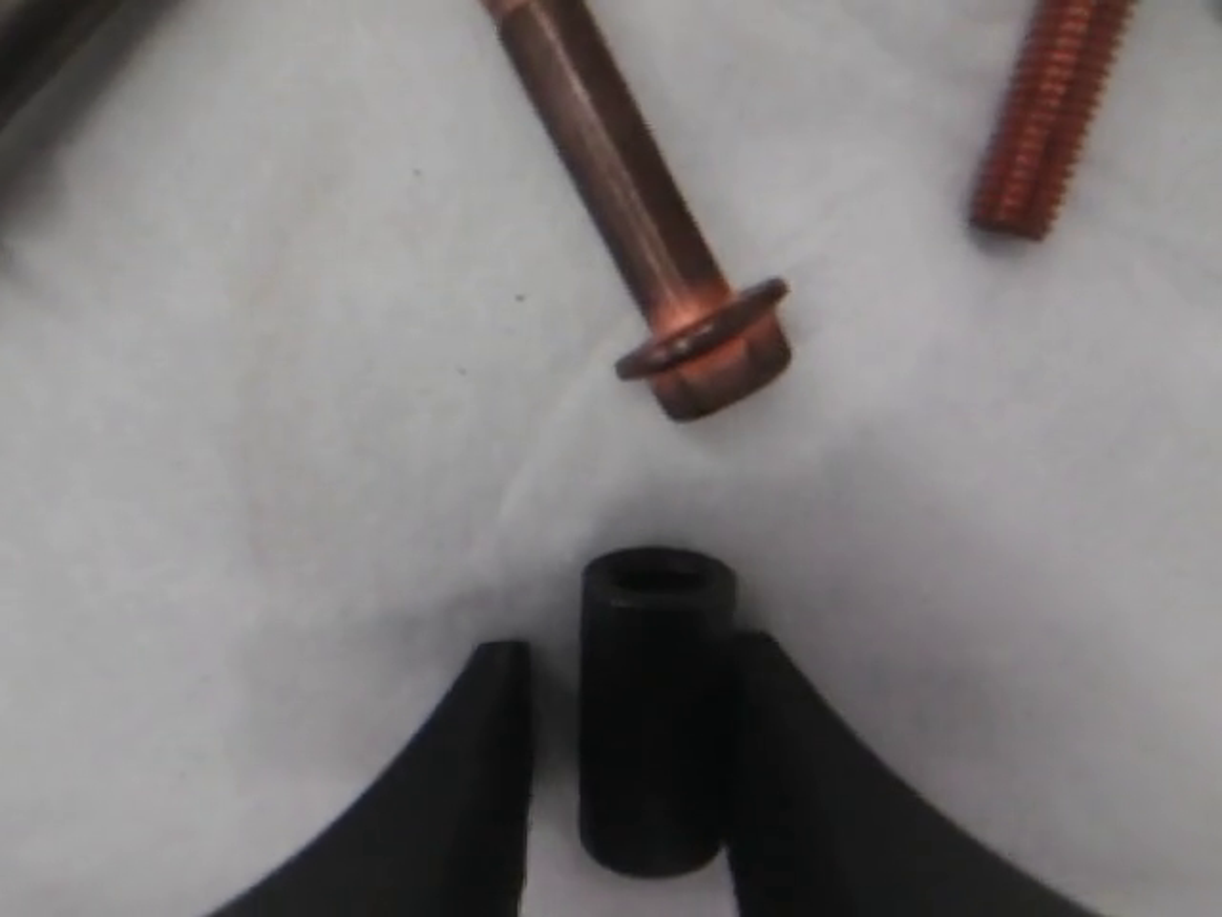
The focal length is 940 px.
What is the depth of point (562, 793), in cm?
12.1
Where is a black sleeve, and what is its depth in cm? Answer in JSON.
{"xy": [657, 734], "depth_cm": 10.1}
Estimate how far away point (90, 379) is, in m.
0.11
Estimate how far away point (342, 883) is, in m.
0.07
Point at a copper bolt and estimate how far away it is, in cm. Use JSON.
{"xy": [631, 182], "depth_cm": 9.4}
